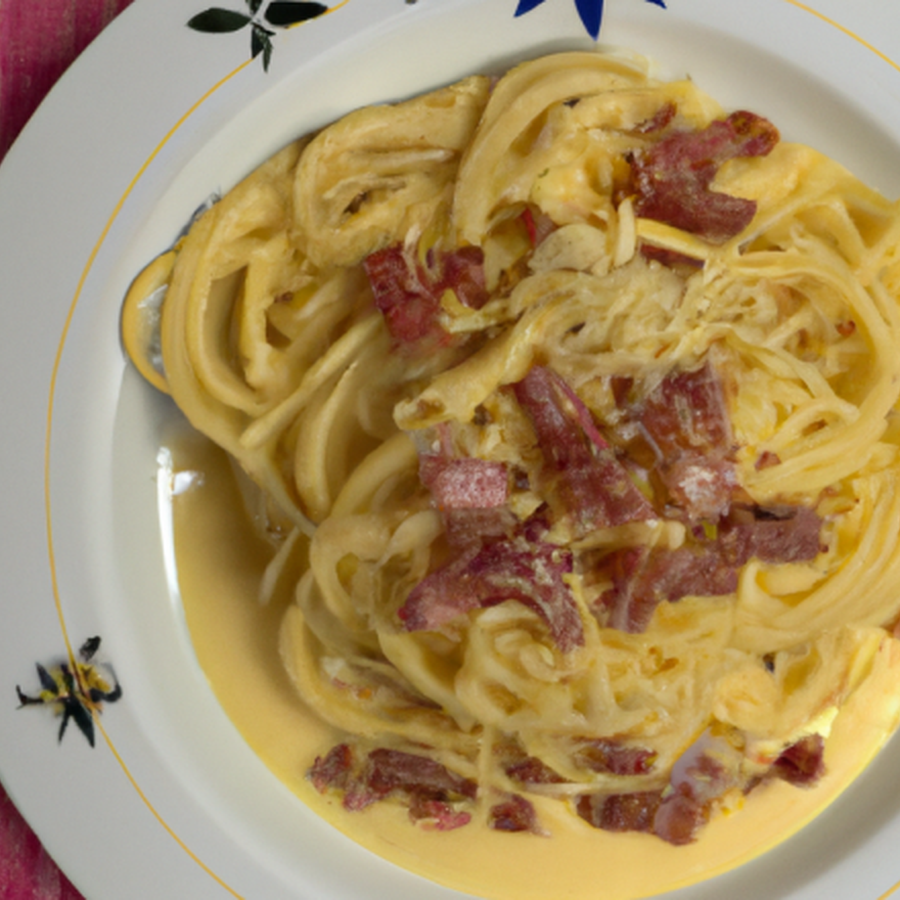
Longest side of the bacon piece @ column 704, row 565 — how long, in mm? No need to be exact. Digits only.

46

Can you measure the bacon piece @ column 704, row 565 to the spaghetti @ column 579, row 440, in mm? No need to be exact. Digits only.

36

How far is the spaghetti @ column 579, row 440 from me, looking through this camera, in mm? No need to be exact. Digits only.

207

